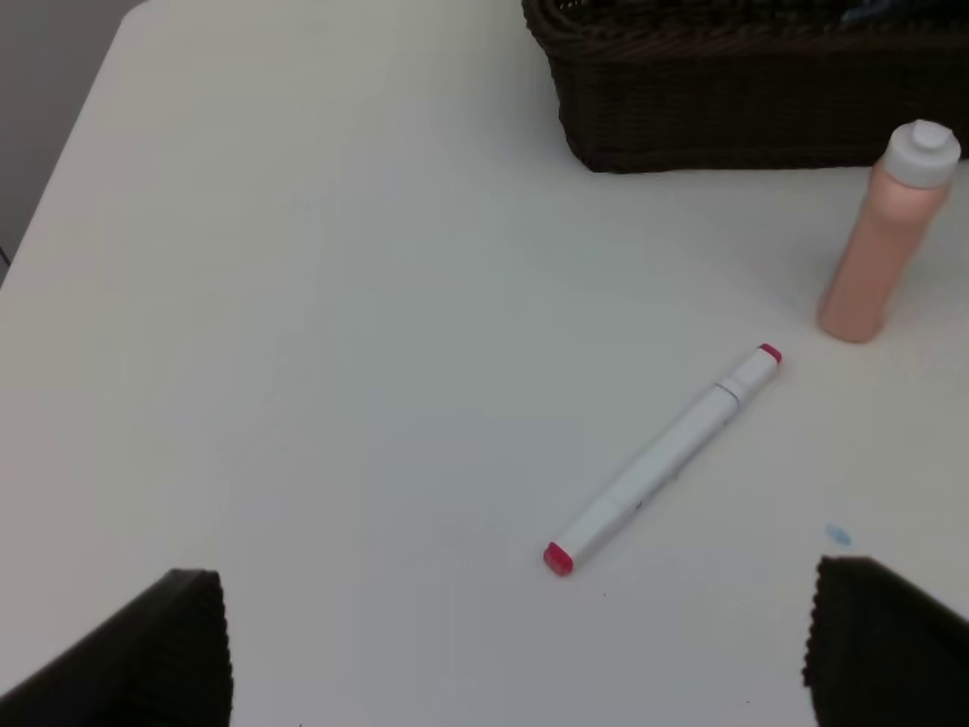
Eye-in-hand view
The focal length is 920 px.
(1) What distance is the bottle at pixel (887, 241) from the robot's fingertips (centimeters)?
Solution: 35.2 cm
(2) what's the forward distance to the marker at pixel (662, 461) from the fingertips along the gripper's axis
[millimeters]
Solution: 266 mm
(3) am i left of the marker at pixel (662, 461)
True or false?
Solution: True
